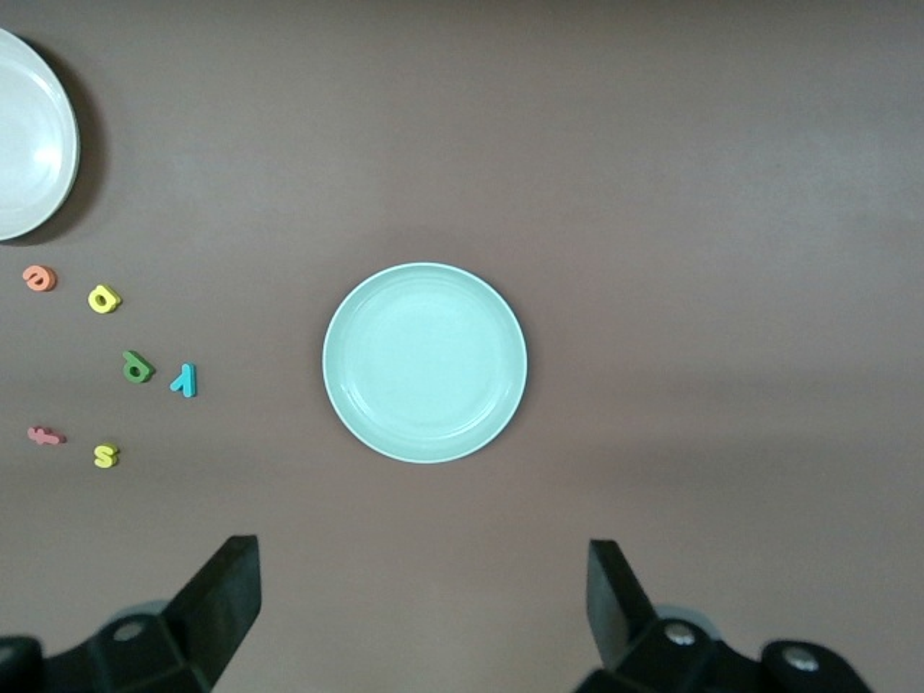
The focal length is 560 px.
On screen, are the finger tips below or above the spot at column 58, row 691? Above.
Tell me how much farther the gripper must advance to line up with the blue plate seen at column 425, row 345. 0.399 metres.
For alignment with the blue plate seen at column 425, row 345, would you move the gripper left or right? Left.
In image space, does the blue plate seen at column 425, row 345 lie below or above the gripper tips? Above.
